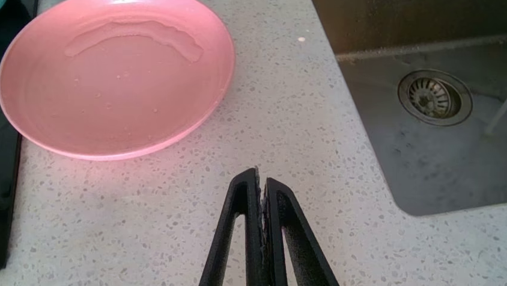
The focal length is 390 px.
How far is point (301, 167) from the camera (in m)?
0.305
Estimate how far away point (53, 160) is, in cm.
31.9
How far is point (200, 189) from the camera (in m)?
0.299
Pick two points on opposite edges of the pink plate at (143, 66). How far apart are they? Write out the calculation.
Physical size: about 19.9 cm
Edges: (0, 102), (232, 44)
Apparent size = sqrt((232 - 0)^2 + (102 - 44)^2) = 239 px
